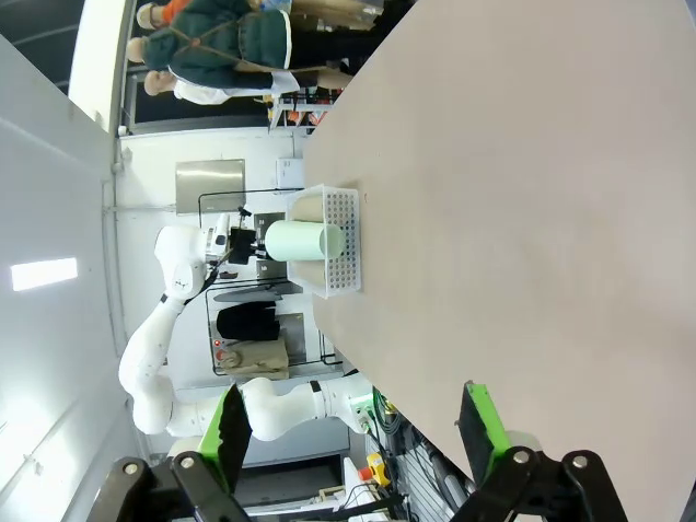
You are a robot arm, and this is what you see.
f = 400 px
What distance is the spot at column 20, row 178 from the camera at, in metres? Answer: 1.832 metres
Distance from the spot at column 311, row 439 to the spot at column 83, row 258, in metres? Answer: 3.248 metres
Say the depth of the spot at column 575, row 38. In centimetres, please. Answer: 22.8 centimetres
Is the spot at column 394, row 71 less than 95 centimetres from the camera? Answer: yes
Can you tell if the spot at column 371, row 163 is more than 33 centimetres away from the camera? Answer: yes
